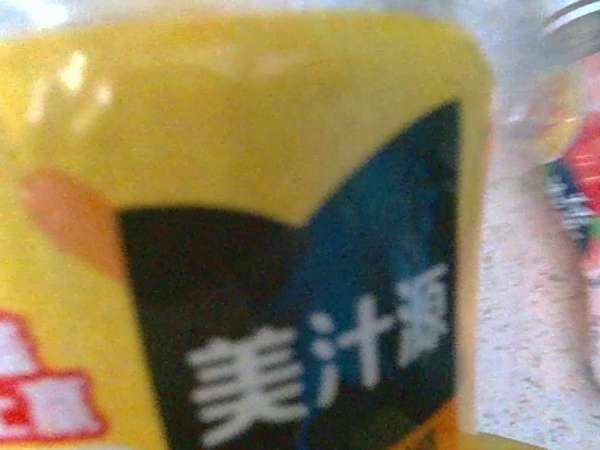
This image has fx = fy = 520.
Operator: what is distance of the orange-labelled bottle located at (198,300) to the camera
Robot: About 4.1cm.
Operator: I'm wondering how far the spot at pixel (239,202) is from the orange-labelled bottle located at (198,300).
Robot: About 0.9cm.
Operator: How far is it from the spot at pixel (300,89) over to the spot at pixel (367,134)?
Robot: About 0.7cm.
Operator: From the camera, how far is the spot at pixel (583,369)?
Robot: About 26.5cm.
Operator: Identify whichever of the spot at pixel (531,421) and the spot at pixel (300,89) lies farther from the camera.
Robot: The spot at pixel (531,421).
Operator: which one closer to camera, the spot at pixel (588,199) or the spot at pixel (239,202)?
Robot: The spot at pixel (239,202).
